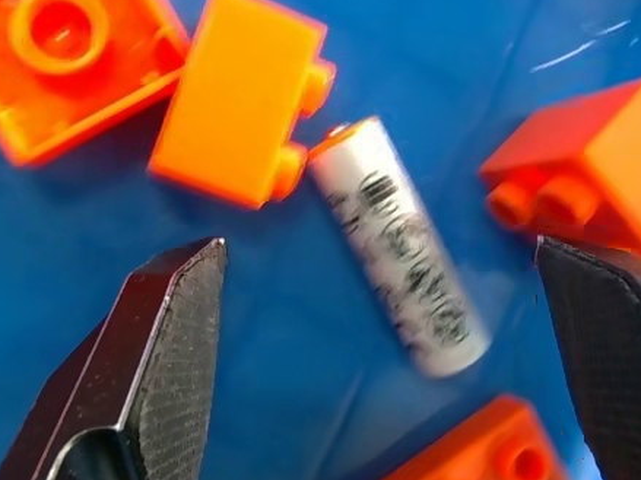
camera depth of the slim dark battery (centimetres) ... Not visible.
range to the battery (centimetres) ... 10.7
